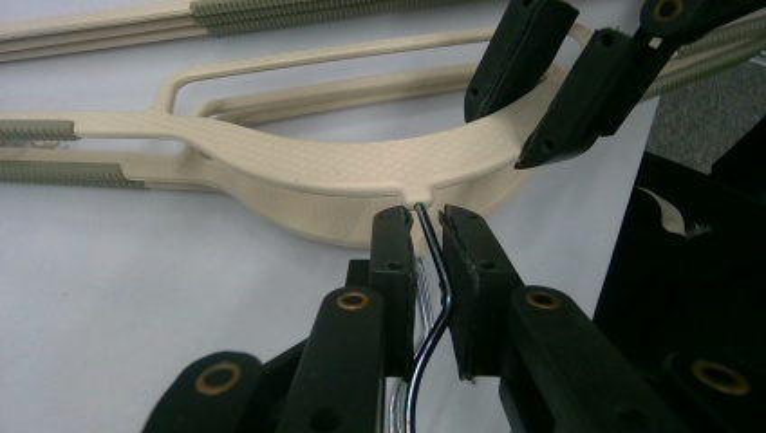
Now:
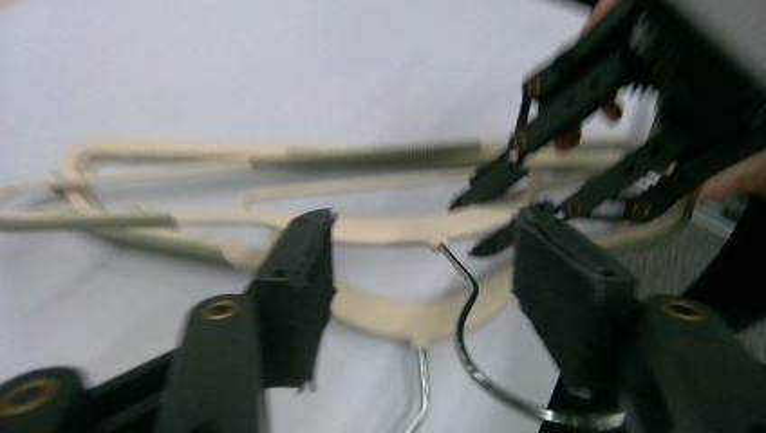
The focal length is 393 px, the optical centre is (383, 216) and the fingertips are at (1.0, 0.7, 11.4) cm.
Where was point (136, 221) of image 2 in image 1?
[26, 132]
